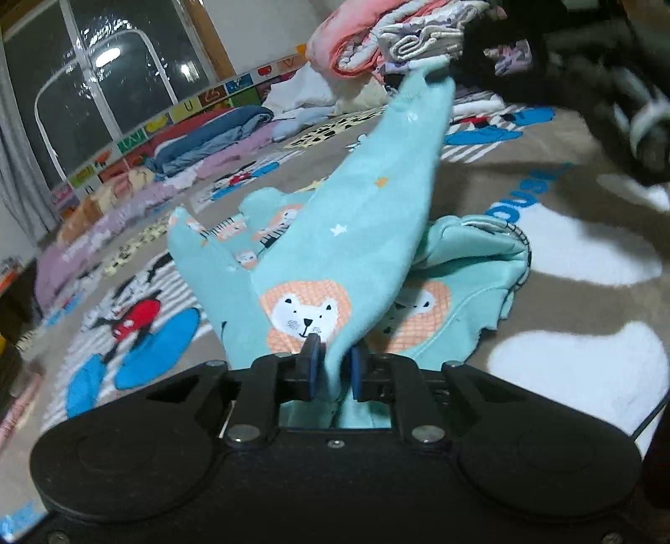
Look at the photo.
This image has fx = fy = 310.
Prompt: depth from camera for the wide cartoon-printed blanket at (556, 234)
Answer in centimetres. Roughly is fine.
Response: That's 18 cm.

Prompt: how far between point (163, 179) and the wide cartoon-printed blanket at (556, 234)
Answer in centimetres. Roughly is fine.
Response: approx 133 cm

Prompt: Range to point (595, 201) in centimetres? Roughly is fine.
Response: That's 19 cm.

